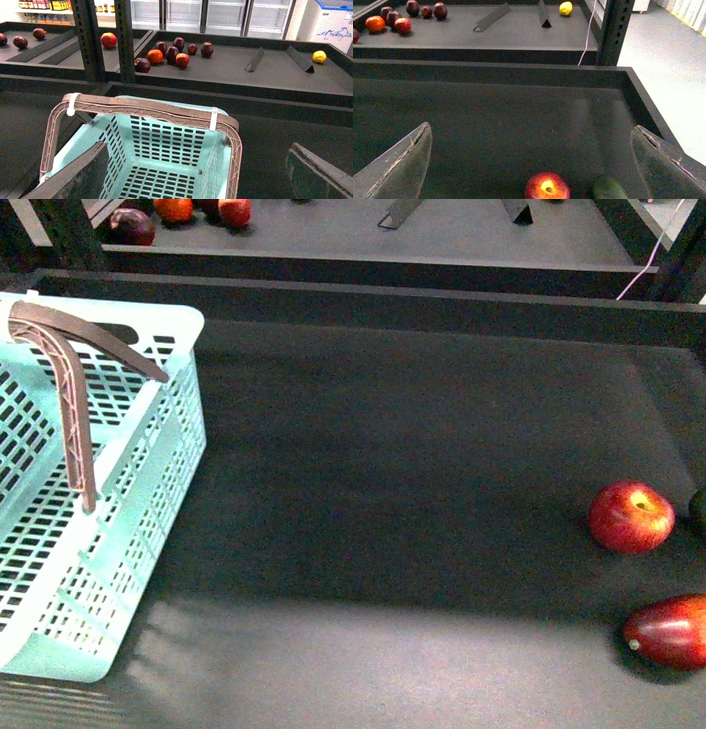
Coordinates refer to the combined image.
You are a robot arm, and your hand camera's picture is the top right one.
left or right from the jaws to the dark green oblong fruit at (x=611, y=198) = Right
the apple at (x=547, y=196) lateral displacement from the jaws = 5 cm right
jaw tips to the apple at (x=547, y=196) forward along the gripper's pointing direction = 18 cm
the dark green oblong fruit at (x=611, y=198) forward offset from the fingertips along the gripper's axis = 19 cm
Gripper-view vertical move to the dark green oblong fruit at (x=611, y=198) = Down
